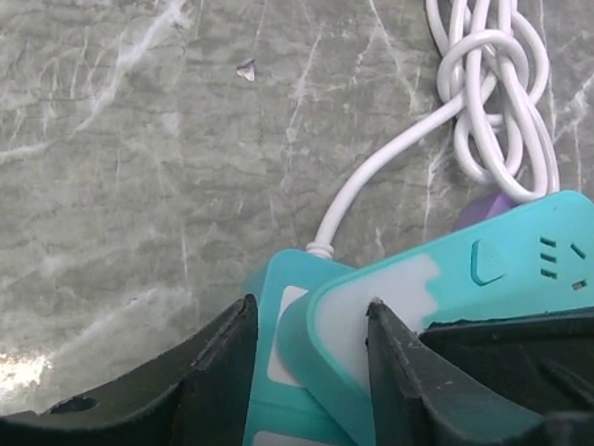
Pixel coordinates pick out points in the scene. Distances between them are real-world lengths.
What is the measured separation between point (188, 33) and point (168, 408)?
0.203m

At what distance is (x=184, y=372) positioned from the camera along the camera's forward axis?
91 millimetres

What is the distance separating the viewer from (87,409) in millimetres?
72

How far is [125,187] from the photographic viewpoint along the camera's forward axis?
206 millimetres

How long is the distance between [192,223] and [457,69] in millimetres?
163

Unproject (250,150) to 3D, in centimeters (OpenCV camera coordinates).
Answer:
(-2.0, -3.2, 23.2)

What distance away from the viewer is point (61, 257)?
188 mm

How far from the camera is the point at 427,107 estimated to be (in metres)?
0.282

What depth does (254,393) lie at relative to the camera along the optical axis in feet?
0.526

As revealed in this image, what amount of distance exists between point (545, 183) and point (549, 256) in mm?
85

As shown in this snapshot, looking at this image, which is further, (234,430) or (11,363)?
(11,363)

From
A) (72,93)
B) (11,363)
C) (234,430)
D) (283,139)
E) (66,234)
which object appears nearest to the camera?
(234,430)

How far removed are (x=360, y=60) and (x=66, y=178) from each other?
0.158m

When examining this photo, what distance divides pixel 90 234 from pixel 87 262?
1.1 cm

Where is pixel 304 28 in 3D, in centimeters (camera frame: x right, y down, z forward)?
(0.4, -9.9, 26.9)

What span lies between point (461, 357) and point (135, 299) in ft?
0.387

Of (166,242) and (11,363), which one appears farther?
(166,242)

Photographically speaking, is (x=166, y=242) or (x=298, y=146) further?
(x=298, y=146)

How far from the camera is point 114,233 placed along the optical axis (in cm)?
19.8

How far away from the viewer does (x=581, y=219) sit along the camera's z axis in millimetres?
198

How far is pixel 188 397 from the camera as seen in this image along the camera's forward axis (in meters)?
0.082

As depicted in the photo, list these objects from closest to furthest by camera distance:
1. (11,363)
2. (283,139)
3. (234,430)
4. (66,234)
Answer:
1. (234,430)
2. (11,363)
3. (66,234)
4. (283,139)

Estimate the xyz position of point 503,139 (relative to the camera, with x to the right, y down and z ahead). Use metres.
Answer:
(0.118, -0.048, 0.291)
